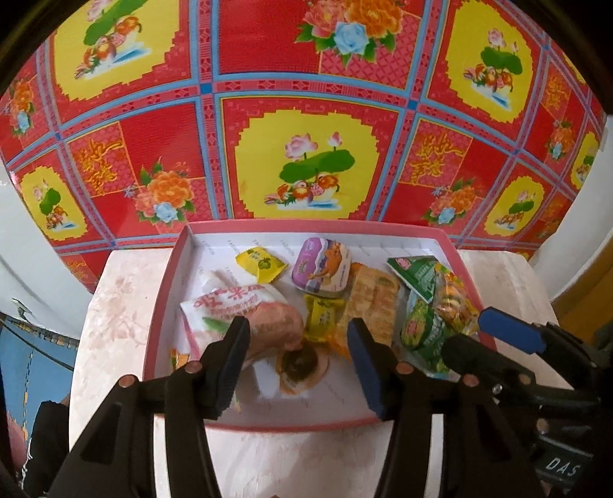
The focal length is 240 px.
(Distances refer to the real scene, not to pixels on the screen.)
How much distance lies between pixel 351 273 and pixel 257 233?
9.8 centimetres

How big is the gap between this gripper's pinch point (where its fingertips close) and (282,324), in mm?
15

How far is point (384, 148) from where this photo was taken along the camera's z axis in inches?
6.44

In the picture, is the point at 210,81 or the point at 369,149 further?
the point at 369,149

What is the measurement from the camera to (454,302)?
6.54 inches

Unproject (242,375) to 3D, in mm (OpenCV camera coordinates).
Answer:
(-40, 85, 155)

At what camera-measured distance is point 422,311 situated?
0.171m

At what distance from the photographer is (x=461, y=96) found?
11.7 cm

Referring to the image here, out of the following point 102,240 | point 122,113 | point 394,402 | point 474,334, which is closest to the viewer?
point 394,402

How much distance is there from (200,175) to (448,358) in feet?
0.683

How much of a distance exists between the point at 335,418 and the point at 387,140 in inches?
8.45

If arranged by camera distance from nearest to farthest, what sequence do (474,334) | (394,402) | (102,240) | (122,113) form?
(394,402)
(122,113)
(474,334)
(102,240)

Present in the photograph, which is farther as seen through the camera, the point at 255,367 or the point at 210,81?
the point at 255,367

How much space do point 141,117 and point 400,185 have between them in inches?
8.85

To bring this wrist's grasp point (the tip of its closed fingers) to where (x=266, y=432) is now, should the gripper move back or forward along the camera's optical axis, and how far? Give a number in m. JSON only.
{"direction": "back", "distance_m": 0.021}

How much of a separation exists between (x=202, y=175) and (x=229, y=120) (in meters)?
0.052

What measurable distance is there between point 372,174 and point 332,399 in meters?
0.183

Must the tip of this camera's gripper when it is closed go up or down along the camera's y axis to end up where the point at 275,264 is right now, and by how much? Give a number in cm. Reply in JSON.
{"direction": "up", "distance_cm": 3.2}

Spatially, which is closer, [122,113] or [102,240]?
[122,113]

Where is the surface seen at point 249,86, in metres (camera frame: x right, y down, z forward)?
(-0.031, -0.114, 0.120)

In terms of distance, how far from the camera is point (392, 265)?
0.686 ft

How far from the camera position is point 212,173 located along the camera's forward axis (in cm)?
17.1

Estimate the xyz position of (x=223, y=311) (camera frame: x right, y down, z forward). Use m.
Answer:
(-0.046, 0.032, 0.140)

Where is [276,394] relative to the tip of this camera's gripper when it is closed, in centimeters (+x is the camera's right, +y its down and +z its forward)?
(-1.4, 6.1, 1.8)

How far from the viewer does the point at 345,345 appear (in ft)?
0.502

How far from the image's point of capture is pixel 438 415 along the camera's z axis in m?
0.138

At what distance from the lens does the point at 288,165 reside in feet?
0.569
